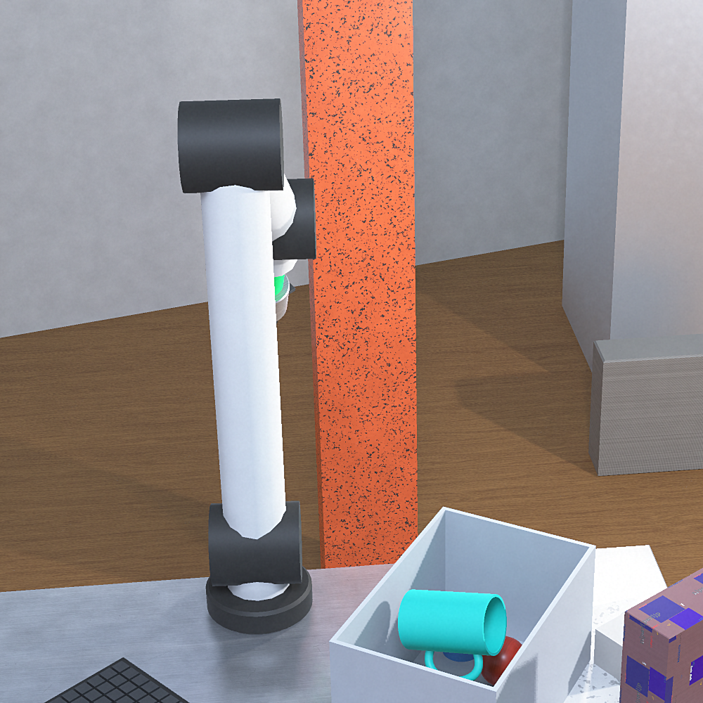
The mug at pixel (453,625) — depth, in metres?
1.94 m.

Is the surface at (580,271) nearer the camera than the surface at (272,606), or is it the reverse?
The surface at (272,606).

The surface at (299,526) or the surface at (304,535), which one's closer?
The surface at (299,526).

How far away does the surface at (589,304) sit from the point where this was shot, in metres?
4.34 m.

How much is the distance from the surface at (209,190) to the mug at pixel (453,625), in metres?
0.56 m.

Distance of the surface at (480,581) from the lens, in metres?
2.14 m.

Give the 3D distance separating the surface at (304,535) and the surface at (299,526). [metres]
1.57 m.

How far away does the surface at (209,190) sit from the point where this was shot, in metres?
1.95 m.

